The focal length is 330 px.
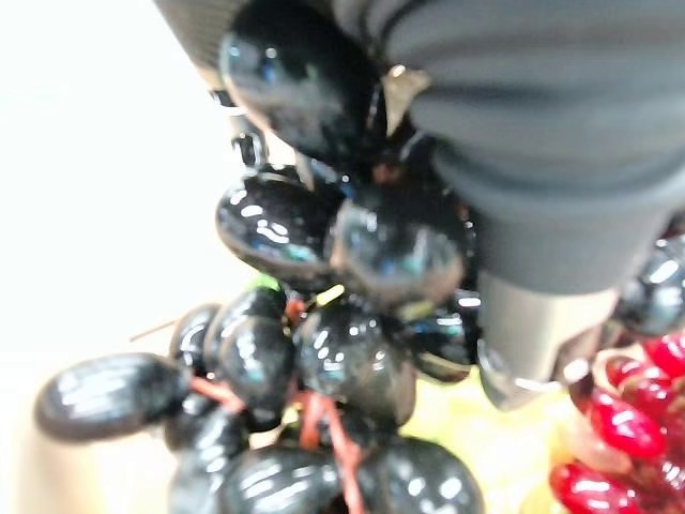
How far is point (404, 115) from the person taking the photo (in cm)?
8.1

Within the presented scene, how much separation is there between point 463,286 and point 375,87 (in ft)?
0.153

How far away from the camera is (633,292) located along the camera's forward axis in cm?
7.7

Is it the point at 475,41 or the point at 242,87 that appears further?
the point at 242,87

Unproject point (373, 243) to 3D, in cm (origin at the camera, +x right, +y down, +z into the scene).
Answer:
(0.5, -0.6, 6.5)

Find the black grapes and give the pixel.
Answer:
(353, 365)

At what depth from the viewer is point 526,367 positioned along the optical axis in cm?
7.1

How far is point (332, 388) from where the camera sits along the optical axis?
0.076 m

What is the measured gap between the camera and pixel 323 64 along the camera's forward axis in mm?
61

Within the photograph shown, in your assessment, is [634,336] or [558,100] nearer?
[558,100]

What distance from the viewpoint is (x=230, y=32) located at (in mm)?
63

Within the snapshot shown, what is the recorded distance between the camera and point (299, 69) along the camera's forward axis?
0.197 ft

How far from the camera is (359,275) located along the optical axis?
68 millimetres

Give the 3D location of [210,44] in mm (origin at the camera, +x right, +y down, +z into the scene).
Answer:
(-30, -49, 71)

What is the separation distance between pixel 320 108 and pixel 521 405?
0.078m

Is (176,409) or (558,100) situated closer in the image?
(558,100)
